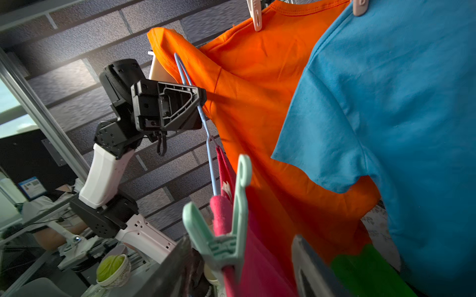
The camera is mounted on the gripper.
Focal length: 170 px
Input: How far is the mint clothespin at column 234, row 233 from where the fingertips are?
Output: Something like 9mm.
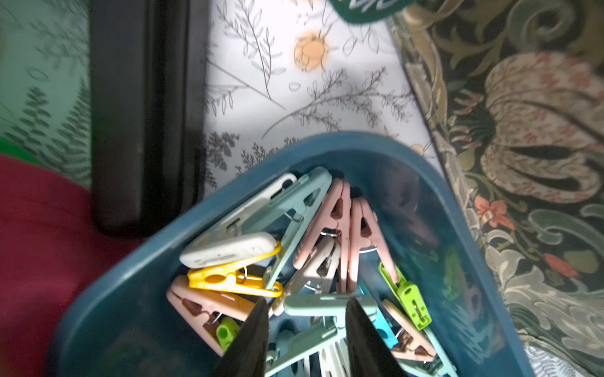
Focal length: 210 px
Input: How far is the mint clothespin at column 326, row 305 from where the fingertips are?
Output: Something like 28mm.
